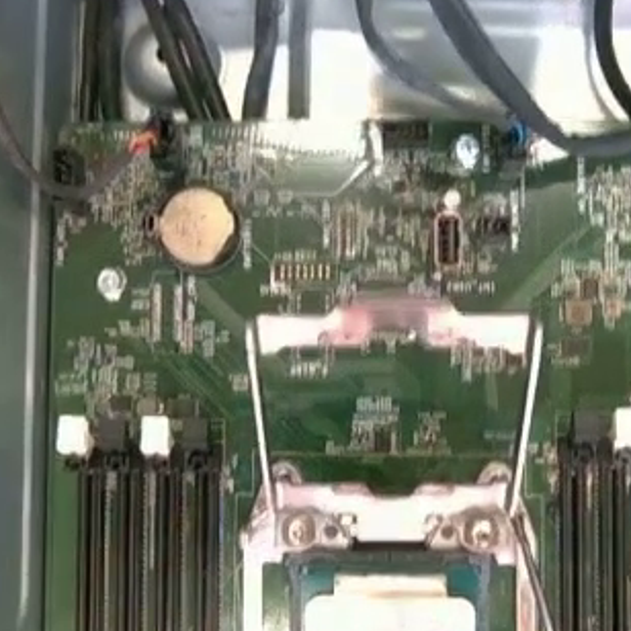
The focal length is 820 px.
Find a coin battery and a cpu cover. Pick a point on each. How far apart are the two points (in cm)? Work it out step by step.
Coin battery: pixel (197, 226), depth ≈ 21.1 cm
Cpu cover: pixel (394, 316), depth ≈ 21.2 cm
Offset in the image plane ≈ 5.6 cm
Depth offset = 21.2 − 21.1 = 0.1 cm
Total distance = √(offset in the image plane² + depth offset²) = √(5.6² + 0.1²) = 5.6 cm
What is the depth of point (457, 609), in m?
0.201
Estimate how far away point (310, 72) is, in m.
0.234
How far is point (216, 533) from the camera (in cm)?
20.9
